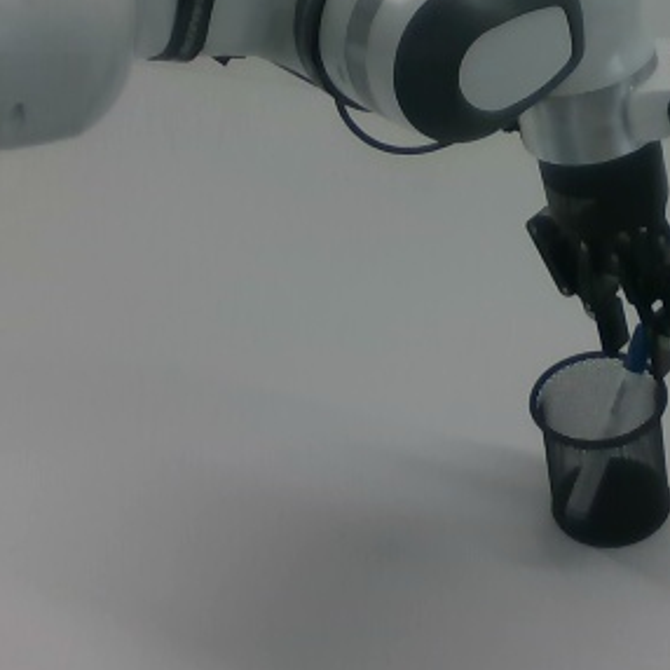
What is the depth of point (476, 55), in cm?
70.2
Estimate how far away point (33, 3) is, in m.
0.559
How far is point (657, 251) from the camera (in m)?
0.848
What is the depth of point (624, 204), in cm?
82.7
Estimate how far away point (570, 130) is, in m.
0.793
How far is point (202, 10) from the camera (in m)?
0.738
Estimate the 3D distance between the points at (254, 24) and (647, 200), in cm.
25.0
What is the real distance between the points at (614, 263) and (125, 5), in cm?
37.3
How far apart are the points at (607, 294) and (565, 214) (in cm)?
10.7
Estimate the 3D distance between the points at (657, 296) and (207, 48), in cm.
31.8
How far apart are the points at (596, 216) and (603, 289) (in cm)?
10.9
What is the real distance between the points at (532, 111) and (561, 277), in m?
0.167
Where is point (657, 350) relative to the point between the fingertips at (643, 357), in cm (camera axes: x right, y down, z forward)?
0.5, -0.9, -3.5
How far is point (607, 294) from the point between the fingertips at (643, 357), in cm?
4.9
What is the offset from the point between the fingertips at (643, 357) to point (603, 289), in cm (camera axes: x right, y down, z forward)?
-2.7, -4.5, -0.8
